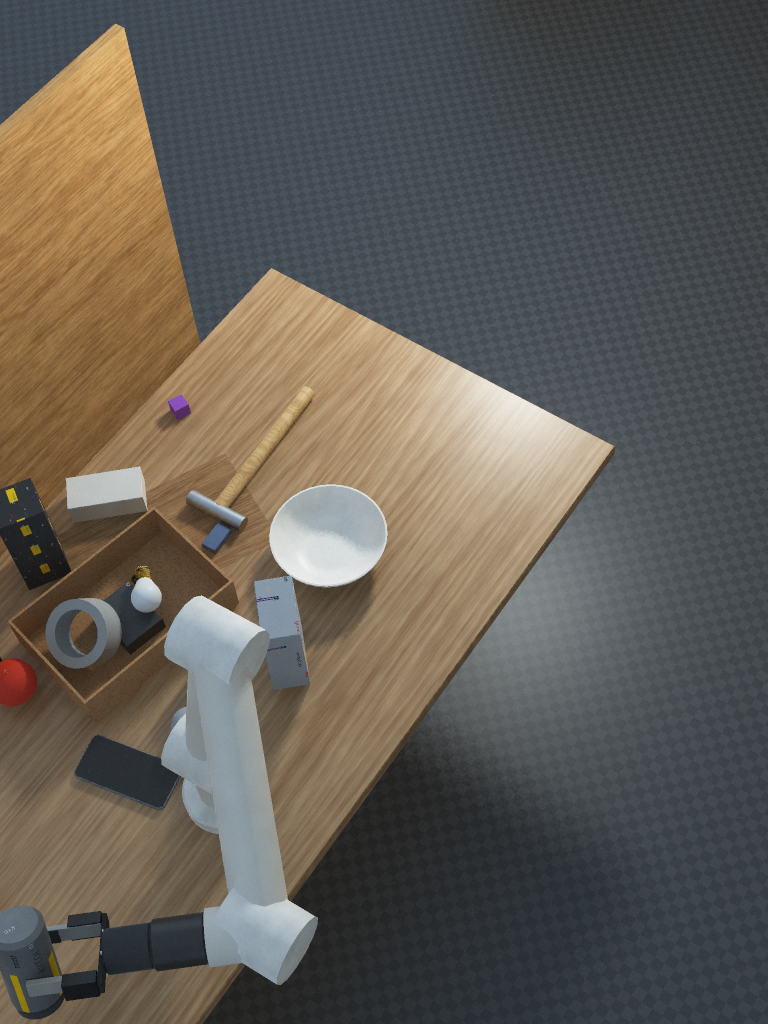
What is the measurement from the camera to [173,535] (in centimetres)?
235.4

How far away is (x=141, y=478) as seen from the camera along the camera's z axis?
7.933ft

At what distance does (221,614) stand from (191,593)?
1.680ft

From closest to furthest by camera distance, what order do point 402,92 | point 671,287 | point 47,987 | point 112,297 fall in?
1. point 47,987
2. point 112,297
3. point 671,287
4. point 402,92

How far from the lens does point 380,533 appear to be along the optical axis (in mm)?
2347

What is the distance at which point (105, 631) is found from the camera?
2214mm

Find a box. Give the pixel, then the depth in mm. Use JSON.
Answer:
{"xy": [106, 494], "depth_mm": 2397}

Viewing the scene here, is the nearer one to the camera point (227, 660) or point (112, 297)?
point (227, 660)

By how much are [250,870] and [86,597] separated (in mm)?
732

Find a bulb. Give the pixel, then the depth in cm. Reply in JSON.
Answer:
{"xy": [145, 591], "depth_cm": 225.3}

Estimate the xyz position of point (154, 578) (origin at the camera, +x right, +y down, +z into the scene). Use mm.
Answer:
(-381, 110, 2357)

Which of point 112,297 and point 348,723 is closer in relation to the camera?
point 348,723

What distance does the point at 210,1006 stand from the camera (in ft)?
6.565

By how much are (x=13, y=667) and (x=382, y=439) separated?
0.737 metres

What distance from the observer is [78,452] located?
9.680ft

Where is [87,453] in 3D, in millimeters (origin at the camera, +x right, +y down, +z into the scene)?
(-623, -123, 2982)

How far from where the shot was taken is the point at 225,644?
180.7 centimetres

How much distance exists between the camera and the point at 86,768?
7.154ft

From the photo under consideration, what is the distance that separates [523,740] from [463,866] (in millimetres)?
286
